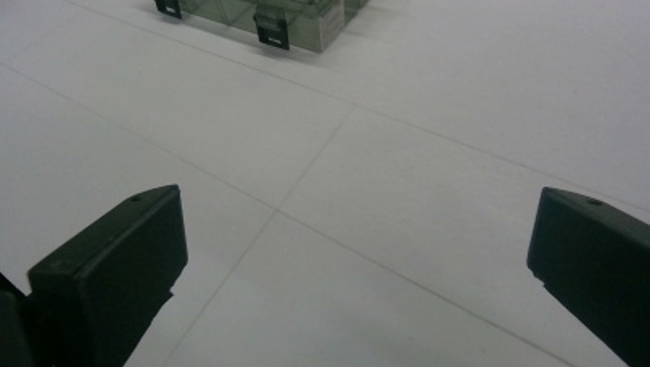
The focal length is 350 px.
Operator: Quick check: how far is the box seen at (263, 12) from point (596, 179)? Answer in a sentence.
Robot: The distance from the box seen at (263, 12) to point (596, 179) is 24.1 cm.
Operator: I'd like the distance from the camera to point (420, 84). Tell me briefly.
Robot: In camera coordinates, point (420, 84) has a depth of 24.6 cm.
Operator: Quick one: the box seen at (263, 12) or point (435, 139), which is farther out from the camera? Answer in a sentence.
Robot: Comparing how far point (435, 139) and the box seen at (263, 12) are from the camera, the farther is the box seen at (263, 12).
